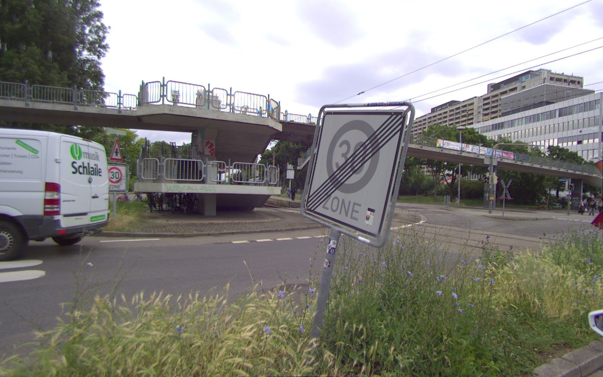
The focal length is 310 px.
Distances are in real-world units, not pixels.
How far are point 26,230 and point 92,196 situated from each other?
3.84 feet

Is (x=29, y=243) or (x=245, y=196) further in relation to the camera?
(x=245, y=196)

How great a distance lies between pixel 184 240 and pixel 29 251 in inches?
131

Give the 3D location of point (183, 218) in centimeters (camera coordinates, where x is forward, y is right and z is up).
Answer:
(1241, -483, -107)

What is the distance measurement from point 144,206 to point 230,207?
15.3 ft

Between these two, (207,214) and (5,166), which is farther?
(207,214)

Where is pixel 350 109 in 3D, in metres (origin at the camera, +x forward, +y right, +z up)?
(2.27, 0.34, 0.57)

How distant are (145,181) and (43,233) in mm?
6322

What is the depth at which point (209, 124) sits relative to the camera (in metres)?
13.9

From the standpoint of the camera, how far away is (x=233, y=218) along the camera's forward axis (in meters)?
12.9

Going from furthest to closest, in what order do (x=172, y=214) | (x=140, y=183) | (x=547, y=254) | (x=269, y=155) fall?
(x=269, y=155), (x=172, y=214), (x=140, y=183), (x=547, y=254)

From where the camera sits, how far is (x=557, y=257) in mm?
4172

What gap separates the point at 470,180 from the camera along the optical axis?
217 feet

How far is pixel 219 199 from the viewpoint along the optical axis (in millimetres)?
15673

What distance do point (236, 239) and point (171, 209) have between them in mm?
8100

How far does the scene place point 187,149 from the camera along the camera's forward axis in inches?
790

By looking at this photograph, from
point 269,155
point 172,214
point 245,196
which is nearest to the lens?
point 172,214

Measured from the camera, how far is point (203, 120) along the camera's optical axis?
512 inches

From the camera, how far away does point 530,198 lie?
182 ft

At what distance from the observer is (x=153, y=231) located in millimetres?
9411

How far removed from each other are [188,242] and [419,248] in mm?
6093

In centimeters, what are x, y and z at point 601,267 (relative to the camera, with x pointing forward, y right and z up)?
(491, 473, -116)
